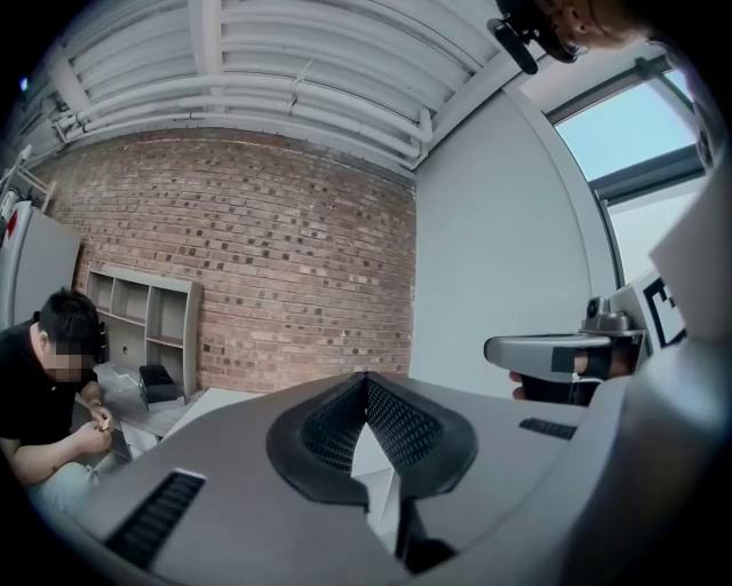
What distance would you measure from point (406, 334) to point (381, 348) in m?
0.225

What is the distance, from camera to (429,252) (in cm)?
124.1

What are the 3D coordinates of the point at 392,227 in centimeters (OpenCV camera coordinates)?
(21.0, -49.6, 128.4)

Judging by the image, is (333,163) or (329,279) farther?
(333,163)

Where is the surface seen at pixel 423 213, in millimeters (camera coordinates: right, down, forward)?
(485, -651, 1338)

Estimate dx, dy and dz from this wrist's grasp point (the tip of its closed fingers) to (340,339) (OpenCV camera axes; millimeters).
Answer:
(-164, 243, 922)

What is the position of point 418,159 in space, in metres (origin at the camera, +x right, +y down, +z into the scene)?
(0.430, -1.084, 1.191)

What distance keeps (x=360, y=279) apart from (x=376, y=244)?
0.965 ft

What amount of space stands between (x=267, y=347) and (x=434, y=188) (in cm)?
167.4

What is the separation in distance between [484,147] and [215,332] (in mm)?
2088

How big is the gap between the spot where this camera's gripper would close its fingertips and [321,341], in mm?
950

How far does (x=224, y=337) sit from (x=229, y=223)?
0.654m

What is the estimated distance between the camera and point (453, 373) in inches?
36.03

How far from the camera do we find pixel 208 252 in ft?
2.534

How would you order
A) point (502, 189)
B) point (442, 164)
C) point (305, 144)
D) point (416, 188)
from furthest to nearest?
point (416, 188)
point (442, 164)
point (305, 144)
point (502, 189)

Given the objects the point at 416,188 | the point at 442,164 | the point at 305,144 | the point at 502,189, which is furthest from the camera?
the point at 416,188

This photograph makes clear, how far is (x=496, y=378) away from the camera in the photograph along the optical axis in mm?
696

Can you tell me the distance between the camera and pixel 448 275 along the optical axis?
3.522ft

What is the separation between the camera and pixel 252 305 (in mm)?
853

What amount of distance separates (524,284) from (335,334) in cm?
106.4

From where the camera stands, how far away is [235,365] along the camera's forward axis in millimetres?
776

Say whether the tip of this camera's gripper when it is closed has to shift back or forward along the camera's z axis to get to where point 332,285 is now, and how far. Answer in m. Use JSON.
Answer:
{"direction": "forward", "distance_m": 0.938}

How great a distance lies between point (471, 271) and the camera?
3.070 feet

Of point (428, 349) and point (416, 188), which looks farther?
point (416, 188)

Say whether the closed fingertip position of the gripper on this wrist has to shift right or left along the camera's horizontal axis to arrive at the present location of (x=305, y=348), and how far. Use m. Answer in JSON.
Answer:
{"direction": "left", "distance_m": 0.354}

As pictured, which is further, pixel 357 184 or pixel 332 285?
pixel 357 184

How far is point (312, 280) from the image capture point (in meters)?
1.005
